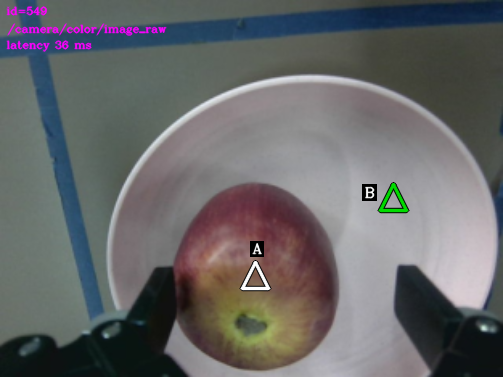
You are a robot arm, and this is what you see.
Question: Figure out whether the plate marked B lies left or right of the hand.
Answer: right

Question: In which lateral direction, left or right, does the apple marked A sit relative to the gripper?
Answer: left

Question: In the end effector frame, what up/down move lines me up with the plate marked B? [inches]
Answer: up by 1.0

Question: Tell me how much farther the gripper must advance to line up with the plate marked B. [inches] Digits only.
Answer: 1.8

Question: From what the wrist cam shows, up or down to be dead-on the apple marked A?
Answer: up

